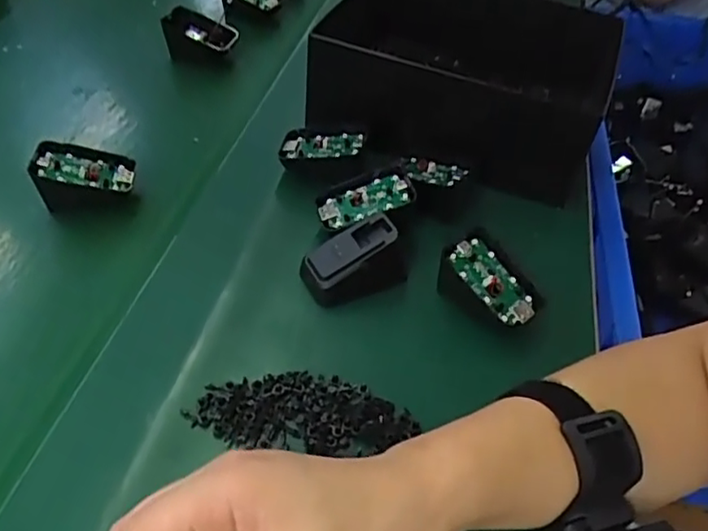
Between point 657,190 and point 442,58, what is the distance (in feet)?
1.00

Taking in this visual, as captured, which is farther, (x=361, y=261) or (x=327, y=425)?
(x=361, y=261)

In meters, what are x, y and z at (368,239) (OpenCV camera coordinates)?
(0.009, -0.017, 0.409)

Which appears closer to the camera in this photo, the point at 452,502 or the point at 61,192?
the point at 452,502

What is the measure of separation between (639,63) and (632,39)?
63 millimetres

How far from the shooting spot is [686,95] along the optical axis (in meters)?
0.78

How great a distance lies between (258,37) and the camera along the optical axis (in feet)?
2.06

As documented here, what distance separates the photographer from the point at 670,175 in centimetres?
71.0

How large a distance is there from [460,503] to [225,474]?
0.297ft

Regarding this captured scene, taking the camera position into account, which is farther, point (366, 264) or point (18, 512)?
point (366, 264)

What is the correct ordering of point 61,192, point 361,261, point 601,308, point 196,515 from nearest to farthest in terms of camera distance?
point 196,515, point 361,261, point 61,192, point 601,308

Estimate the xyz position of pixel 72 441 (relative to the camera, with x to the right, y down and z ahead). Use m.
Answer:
(-0.152, 0.095, 0.335)

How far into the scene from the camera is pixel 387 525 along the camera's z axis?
224 millimetres

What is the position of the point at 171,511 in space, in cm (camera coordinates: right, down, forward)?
(-6.3, 8.5, 21.4)

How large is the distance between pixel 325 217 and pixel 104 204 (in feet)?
0.52

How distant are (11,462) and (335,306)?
0.664ft

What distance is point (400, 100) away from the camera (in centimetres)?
59.9

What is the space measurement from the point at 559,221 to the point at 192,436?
1.023 ft

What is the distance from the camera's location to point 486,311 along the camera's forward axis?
395mm

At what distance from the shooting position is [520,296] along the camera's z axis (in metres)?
0.40

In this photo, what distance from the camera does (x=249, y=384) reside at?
361 millimetres

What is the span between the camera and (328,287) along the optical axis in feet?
1.31

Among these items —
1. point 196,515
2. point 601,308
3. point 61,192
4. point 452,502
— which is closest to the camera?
point 196,515
